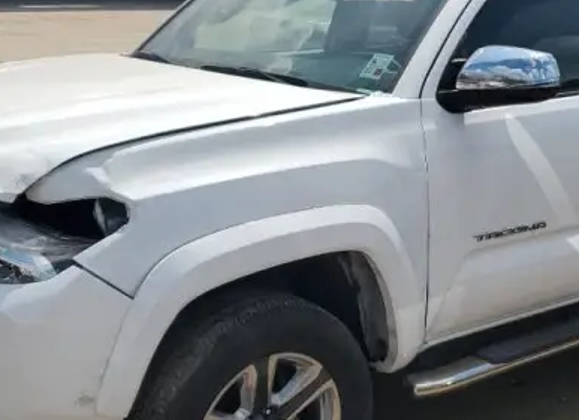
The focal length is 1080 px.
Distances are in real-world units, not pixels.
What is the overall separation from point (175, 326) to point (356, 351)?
624 millimetres

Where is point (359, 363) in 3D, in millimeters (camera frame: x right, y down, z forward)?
(225, 491, 3431)

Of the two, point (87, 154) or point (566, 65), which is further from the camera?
point (566, 65)

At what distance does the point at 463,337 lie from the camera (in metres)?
3.83

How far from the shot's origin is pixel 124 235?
2863 mm

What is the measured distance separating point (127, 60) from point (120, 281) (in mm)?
1707

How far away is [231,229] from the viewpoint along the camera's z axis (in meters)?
3.03

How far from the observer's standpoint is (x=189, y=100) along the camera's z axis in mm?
3388

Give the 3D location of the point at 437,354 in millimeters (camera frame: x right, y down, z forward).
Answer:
(543, 532, 3933)

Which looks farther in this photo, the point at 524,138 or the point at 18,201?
the point at 524,138

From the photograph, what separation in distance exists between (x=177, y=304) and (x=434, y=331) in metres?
1.09

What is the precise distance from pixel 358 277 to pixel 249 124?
637 millimetres

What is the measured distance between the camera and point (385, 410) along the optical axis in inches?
181

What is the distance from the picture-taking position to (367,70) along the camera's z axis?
12.0 feet

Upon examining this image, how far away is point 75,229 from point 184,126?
43 centimetres

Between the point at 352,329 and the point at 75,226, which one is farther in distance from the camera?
the point at 352,329

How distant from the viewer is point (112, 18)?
1114 inches

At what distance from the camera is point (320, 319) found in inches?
130

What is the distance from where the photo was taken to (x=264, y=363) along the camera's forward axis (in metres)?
3.22

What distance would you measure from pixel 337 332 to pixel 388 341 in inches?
10.4

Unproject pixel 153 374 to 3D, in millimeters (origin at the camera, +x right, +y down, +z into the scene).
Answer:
(-380, 462, 3059)
